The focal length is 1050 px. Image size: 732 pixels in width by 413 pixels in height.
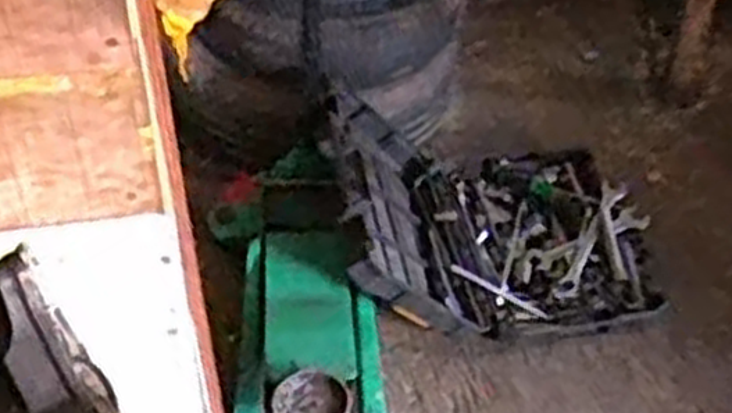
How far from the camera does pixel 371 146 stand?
1823mm

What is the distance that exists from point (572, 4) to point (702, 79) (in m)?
0.305

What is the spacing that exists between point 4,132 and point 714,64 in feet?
5.274

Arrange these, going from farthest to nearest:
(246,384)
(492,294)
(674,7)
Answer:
(674,7)
(492,294)
(246,384)

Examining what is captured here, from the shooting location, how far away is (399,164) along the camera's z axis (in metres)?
1.864

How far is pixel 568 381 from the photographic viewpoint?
5.485 ft

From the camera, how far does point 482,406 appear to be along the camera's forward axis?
1.630 m

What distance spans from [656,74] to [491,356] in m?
0.765

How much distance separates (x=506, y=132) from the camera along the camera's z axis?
213.3cm

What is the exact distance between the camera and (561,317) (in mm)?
1722

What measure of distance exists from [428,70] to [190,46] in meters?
0.421

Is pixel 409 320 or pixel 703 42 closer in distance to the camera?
pixel 409 320

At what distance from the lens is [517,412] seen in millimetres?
1635

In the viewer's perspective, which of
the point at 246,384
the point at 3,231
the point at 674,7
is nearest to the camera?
the point at 3,231

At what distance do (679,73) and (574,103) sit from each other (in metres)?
0.223

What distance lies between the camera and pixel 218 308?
1.605 meters

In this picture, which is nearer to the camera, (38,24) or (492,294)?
(38,24)

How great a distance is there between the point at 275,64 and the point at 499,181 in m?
0.469

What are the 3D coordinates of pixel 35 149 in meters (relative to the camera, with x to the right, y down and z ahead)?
(-0.285, -0.049, 0.932)

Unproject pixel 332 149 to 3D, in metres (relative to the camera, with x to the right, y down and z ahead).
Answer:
(-0.053, -0.091, 1.694)

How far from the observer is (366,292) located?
156.1 centimetres

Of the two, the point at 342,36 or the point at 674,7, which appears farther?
the point at 674,7

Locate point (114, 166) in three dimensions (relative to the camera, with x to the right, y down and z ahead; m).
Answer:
(-0.224, -0.036, 0.959)
